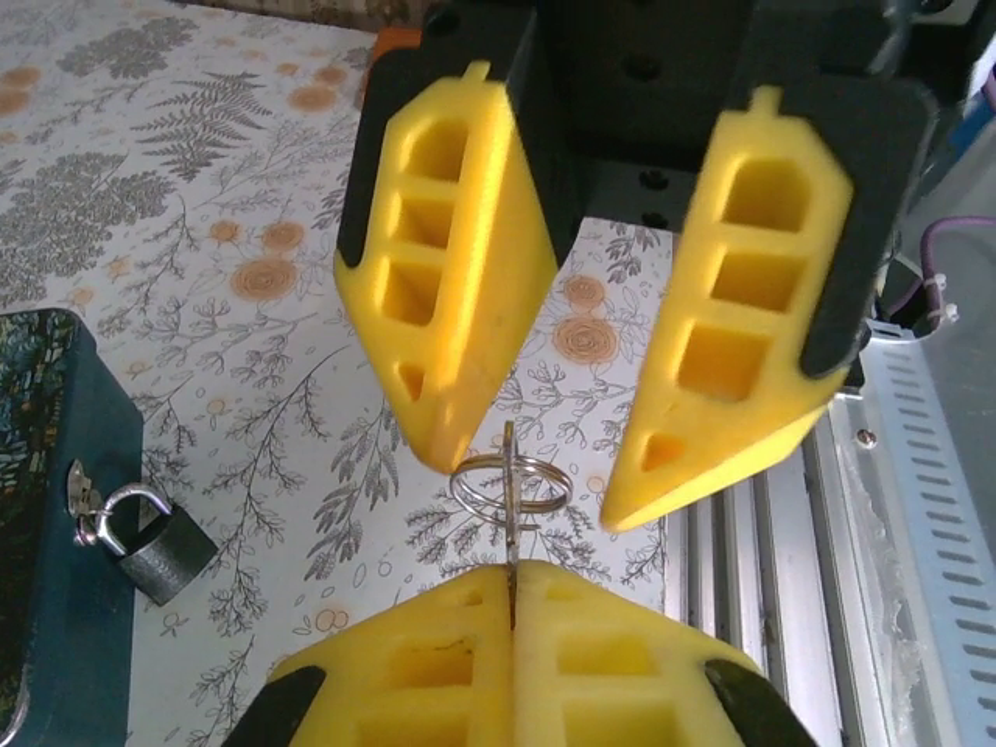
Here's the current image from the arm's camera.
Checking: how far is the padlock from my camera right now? approx. 0.249 metres
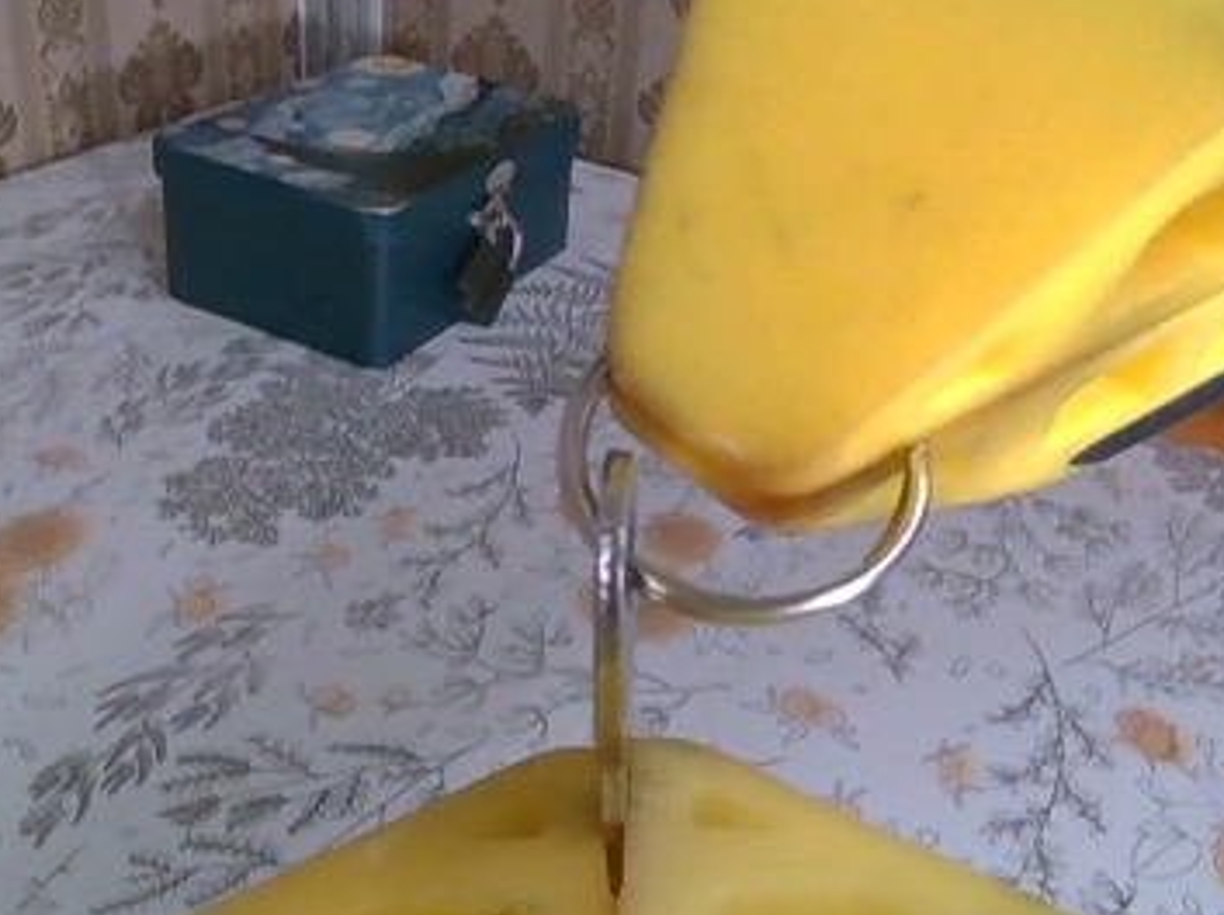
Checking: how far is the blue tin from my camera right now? approx. 0.545 metres
